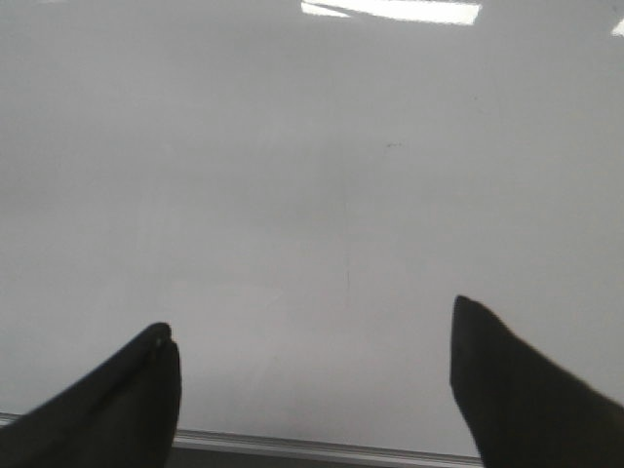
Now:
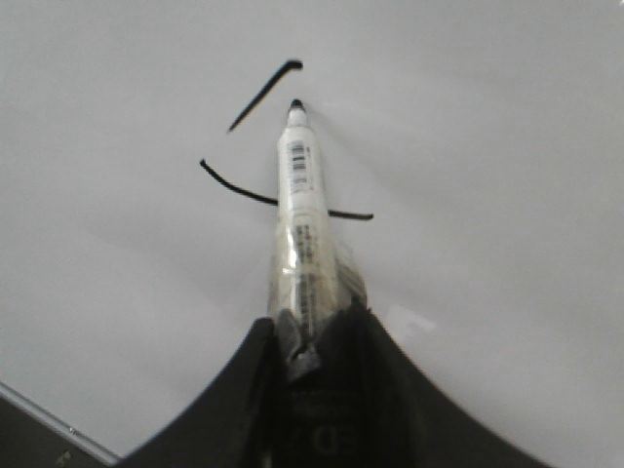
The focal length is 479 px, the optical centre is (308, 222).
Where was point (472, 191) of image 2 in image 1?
[98, 34]
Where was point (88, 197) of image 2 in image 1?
out of view
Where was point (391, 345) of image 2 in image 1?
on the gripper
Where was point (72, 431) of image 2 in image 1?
out of view
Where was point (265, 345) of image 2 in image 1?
on the gripper
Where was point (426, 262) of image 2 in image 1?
[96, 93]
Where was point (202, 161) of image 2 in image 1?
out of view
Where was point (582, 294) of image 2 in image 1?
[179, 77]
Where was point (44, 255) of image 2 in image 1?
out of view
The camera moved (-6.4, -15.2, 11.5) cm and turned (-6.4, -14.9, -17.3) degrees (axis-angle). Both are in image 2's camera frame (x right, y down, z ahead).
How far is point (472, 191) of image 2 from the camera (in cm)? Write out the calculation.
Match in image 1: (98, 34)
Lens distortion: small
Corrected for the turn = (98, 34) rotated by (6.4, 14.9, 17.3) degrees = (296, -53)
Parallax in y = -53 - 191 = -244 px
Pixels from centre = -53 - 222 = -275 px
Depth = (focal length * move down - pixels from centre * move ahead) / parallax = (479 * (-15.2) - (-275) * 11.5) / (-244) = (-7280.8 - (-3162.5)) / (-244) = -4118.3 / (-244) = 16.9 cm
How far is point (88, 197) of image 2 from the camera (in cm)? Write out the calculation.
Match in image 1: out of view, so can't triangulate
Depth by eye ≈ 25.4 cm
